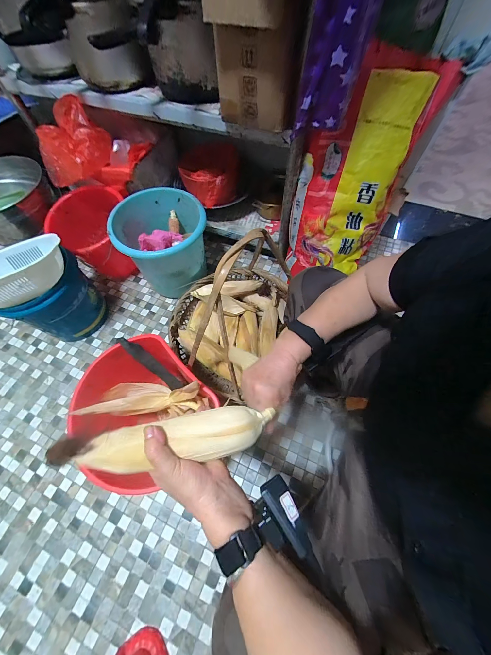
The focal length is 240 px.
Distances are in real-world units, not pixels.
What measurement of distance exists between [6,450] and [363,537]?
3.112ft

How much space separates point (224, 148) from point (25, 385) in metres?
1.15

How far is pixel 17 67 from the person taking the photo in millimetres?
730

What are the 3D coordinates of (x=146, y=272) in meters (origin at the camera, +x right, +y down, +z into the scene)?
(-0.342, -0.190, 0.828)

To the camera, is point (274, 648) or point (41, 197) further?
point (41, 197)

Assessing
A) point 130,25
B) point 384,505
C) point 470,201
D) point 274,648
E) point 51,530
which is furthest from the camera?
point 470,201

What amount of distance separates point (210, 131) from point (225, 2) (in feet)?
0.86

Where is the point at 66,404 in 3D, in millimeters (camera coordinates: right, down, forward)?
(-571, 246, 768)

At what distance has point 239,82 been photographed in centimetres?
53.5

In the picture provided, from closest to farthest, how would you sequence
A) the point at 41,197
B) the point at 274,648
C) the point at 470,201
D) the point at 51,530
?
the point at 274,648, the point at 51,530, the point at 41,197, the point at 470,201

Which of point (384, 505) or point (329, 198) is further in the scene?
point (329, 198)

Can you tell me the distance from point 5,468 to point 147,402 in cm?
49.5

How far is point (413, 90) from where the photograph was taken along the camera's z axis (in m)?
0.53

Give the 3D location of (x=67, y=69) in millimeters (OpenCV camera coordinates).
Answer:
(-514, -744, 694)

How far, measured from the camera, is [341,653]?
0.620ft

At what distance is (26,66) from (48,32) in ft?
0.86

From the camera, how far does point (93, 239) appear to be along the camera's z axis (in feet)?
3.16

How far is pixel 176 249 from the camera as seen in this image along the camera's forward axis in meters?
0.71

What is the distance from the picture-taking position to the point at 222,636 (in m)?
0.24

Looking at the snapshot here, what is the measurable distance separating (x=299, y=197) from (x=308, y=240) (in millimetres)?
136

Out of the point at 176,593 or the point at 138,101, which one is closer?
the point at 176,593

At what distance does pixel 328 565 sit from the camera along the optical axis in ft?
0.93

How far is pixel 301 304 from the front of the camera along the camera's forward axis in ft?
1.59
